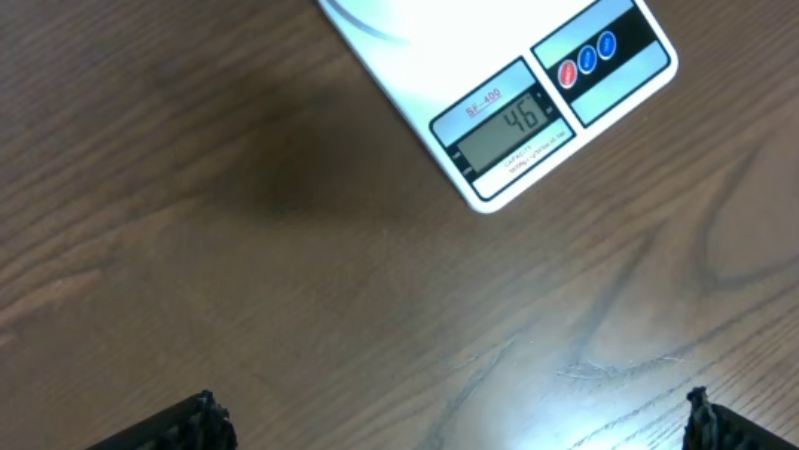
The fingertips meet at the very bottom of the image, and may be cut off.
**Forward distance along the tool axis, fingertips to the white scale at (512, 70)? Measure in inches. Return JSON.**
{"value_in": 8.7}

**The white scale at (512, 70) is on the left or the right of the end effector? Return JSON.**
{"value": "right"}

